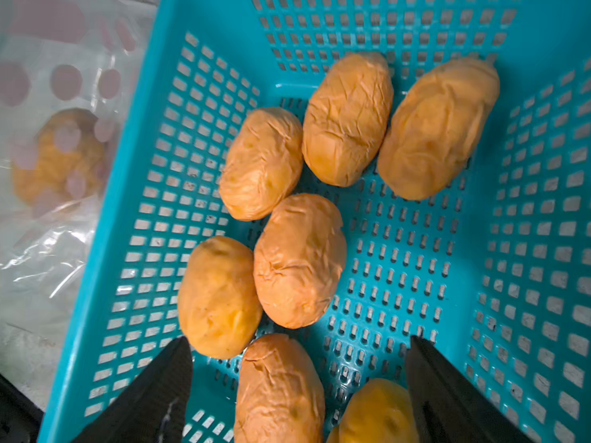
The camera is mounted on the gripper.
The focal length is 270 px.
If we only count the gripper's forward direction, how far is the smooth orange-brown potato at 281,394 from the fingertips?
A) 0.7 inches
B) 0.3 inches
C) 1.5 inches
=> C)
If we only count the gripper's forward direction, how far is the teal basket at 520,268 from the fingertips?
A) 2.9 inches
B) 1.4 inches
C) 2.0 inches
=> C)
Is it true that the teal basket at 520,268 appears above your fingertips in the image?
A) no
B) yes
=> B)
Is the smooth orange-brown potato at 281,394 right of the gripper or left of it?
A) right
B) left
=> B)
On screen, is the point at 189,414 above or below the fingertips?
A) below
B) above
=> A)
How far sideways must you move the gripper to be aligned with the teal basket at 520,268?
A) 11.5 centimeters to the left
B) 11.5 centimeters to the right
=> B)
